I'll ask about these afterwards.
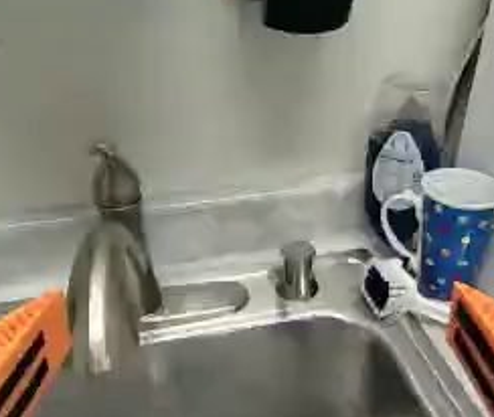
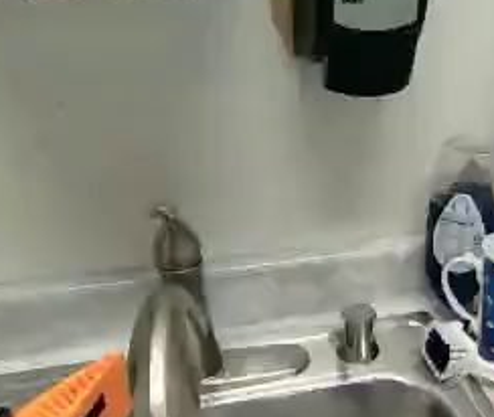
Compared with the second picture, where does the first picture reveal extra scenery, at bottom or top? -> Bottom
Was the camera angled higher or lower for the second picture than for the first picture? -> Higher
